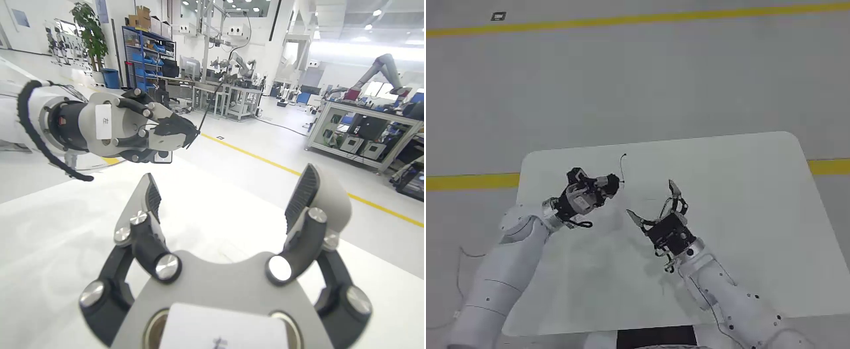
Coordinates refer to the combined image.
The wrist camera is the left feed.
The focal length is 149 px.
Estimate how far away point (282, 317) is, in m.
0.045
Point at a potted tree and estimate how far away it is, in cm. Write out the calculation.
Position in the image: (90, 33)
Opposite edges: (81, 39), (102, 31)
Apparent span = sqrt((102 - 81)^2 + (39 - 31)^2) = 22 px
True span ≈ 55.4 cm
Depth = focal length * true span / apparent span = 149 * 55.4 / 22 = 375.2 cm
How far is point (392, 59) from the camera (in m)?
2.231
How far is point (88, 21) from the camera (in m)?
3.679
